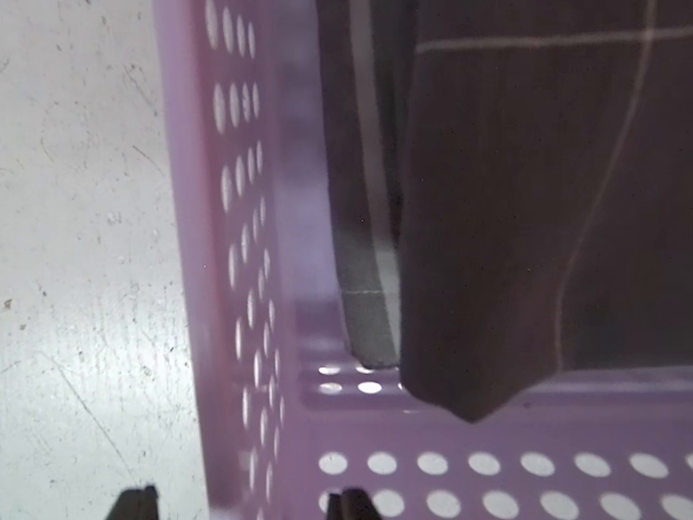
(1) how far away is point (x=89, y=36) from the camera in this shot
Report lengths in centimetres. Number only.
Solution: 15.3
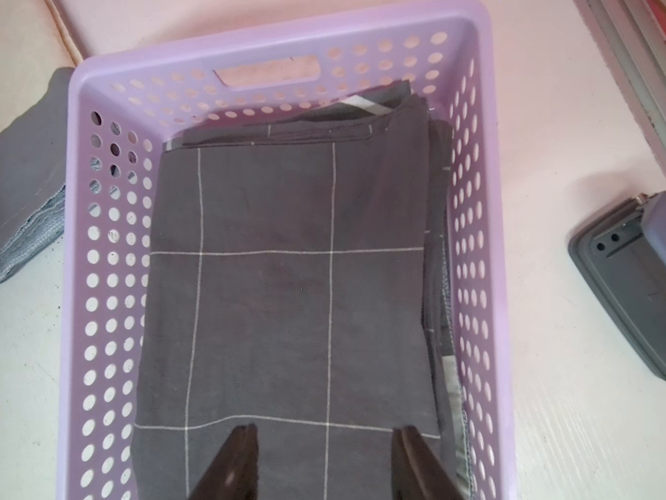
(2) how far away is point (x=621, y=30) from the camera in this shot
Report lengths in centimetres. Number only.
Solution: 24.7
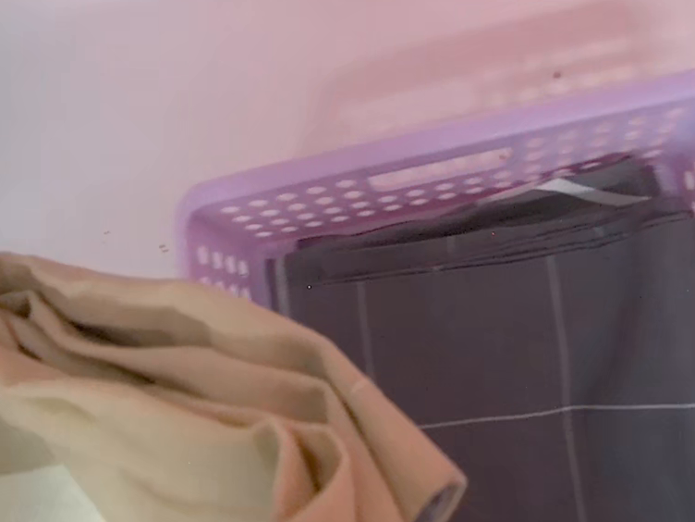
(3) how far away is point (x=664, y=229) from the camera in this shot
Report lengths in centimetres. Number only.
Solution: 29.8
